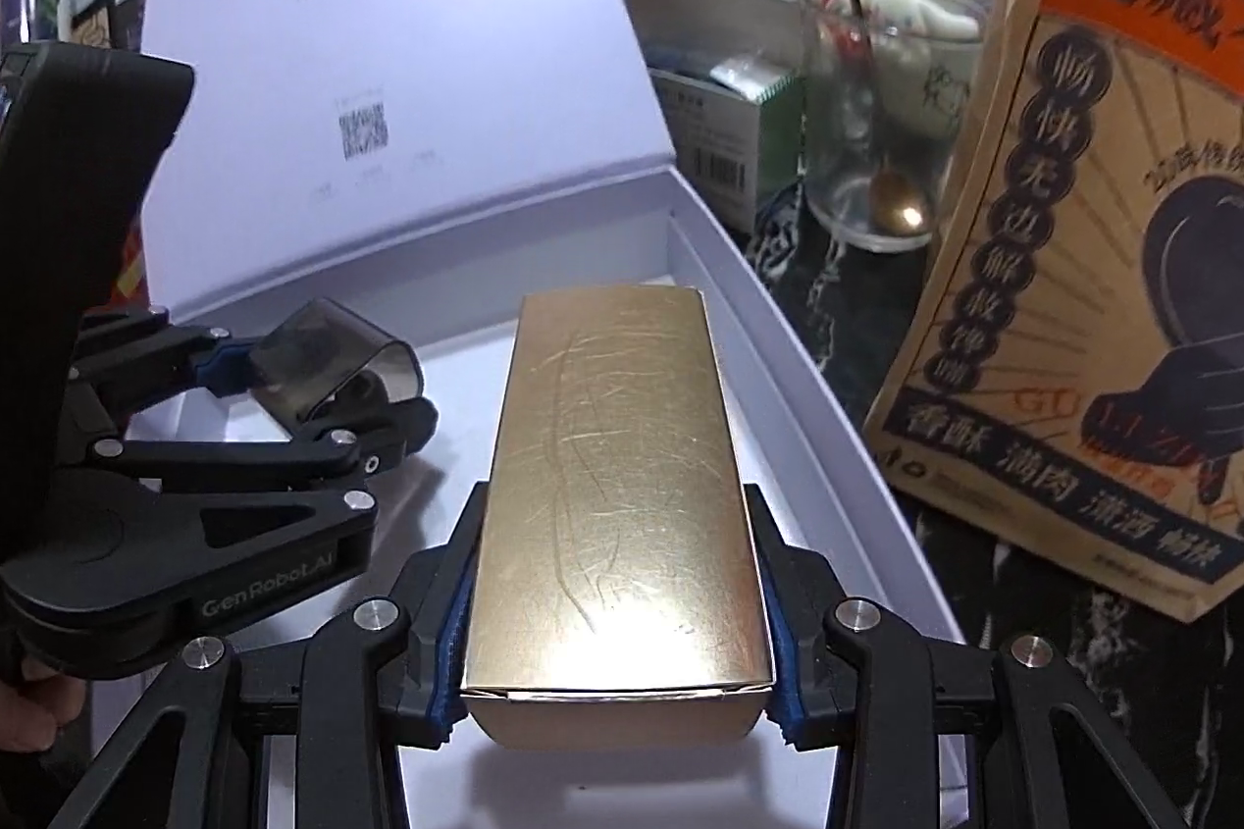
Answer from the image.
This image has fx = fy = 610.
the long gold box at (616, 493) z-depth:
3.8 inches
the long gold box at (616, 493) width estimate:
1.7 inches
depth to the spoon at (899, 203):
10.0 inches
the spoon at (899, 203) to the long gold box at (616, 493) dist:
8.7 inches
